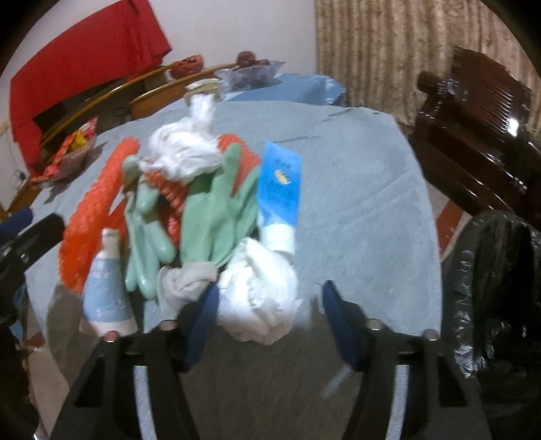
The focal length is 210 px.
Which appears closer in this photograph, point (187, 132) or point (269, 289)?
point (269, 289)

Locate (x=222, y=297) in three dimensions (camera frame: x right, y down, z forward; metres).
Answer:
(-0.027, 0.037, 0.109)

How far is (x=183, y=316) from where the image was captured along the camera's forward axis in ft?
0.256

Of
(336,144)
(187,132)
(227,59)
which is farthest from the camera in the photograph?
(227,59)

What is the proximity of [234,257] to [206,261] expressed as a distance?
0.058ft

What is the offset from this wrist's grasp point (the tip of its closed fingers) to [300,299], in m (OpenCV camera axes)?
(0.020, 0.011, 0.010)

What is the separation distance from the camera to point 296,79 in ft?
2.243

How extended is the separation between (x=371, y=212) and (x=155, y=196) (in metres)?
0.182

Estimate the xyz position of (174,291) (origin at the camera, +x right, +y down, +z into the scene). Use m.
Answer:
(-0.056, 0.035, 0.109)

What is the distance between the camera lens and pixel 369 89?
5.151ft

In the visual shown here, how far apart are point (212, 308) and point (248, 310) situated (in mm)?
19

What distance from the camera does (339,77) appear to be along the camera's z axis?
1.734m

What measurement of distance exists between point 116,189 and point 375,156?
29.0 cm

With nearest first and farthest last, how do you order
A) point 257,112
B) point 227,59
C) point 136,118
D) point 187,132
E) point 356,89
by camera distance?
point 187,132 < point 257,112 < point 136,118 < point 227,59 < point 356,89

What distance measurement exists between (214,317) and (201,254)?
41 mm

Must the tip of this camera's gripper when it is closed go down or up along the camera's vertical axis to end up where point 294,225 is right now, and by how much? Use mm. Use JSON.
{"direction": "up", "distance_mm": 42}

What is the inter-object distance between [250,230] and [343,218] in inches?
3.40

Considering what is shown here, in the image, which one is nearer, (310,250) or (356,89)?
(310,250)

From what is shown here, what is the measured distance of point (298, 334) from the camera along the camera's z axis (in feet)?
0.407

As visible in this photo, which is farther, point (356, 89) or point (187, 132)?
point (356, 89)

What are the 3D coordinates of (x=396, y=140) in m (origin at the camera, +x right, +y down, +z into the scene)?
(0.192, -0.138, 0.252)

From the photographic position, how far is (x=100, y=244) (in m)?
0.102

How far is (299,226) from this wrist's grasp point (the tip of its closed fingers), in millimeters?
72

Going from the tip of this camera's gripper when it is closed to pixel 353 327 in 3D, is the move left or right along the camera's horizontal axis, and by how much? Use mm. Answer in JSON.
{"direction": "right", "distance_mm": 31}

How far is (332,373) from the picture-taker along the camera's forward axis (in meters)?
0.102

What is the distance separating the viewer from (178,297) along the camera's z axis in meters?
0.108

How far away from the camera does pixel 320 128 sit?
309 mm
